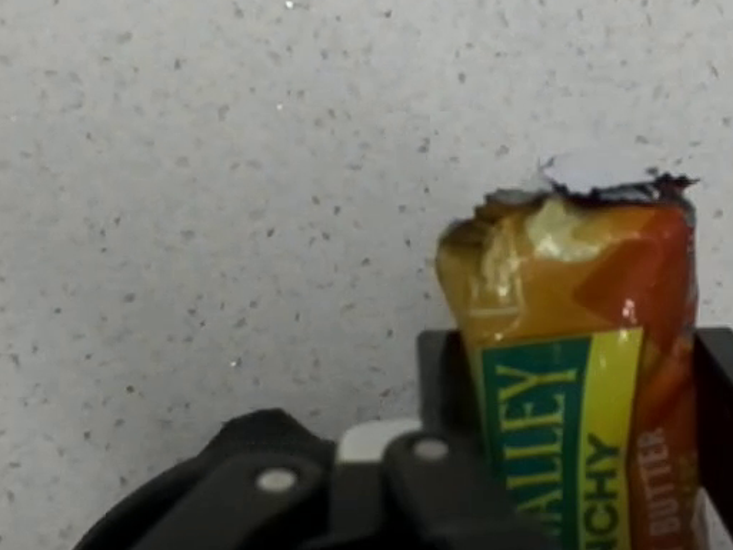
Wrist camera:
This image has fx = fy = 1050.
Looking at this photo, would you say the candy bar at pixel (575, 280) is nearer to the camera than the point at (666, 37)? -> yes
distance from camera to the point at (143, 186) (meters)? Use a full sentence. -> The camera sees the point at (143, 186) at a depth of 0.268m.
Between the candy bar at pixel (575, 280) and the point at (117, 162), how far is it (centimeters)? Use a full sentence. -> Taking depth into account, the point at (117, 162) and the candy bar at pixel (575, 280) are 14.6cm apart.
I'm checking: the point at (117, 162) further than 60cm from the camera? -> no
